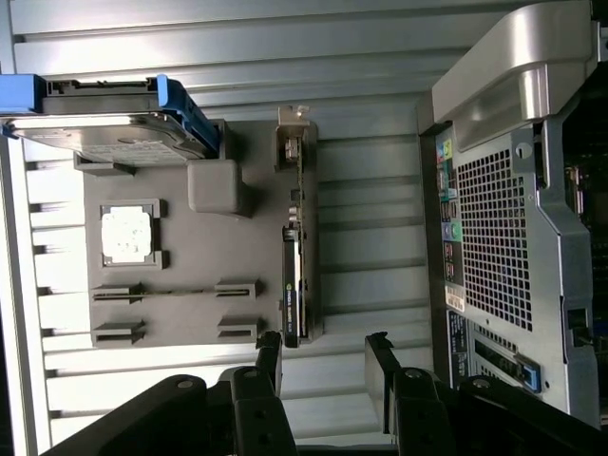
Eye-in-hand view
### Is the spot at (275, 27) less than 0.8 meters from the camera?
Yes

### Range to the spot at (458, 29)?
0.354 meters

### Find the distance between the spot at (328, 111) and the camera.
0.355 meters

### Camera-to-spot at (47, 267) range?
0.358 meters

### How far off is the spot at (441, 292) from whoever took this picture?
0.343 meters

### If I'm looking through this camera, how far away is the spot at (190, 283)?
0.351 meters

